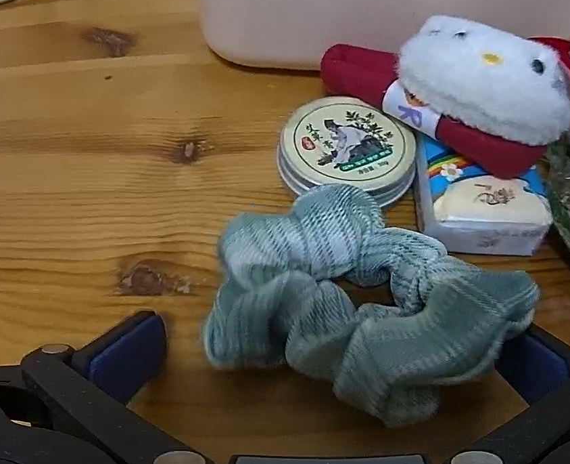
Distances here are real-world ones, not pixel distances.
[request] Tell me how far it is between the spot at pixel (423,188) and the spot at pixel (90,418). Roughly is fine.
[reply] 6 inches
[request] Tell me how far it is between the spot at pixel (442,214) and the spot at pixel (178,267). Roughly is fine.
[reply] 4 inches
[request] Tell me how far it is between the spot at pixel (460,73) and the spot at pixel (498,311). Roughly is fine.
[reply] 3 inches
